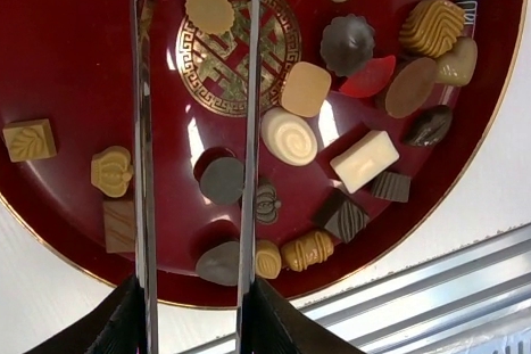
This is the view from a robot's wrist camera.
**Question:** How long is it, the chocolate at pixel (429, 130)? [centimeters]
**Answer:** 3.0

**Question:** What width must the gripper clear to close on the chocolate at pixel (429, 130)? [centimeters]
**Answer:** 1.9

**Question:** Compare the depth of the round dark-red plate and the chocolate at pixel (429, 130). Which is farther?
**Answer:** chocolate

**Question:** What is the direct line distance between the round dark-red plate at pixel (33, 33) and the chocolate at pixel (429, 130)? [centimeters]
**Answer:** 23.0

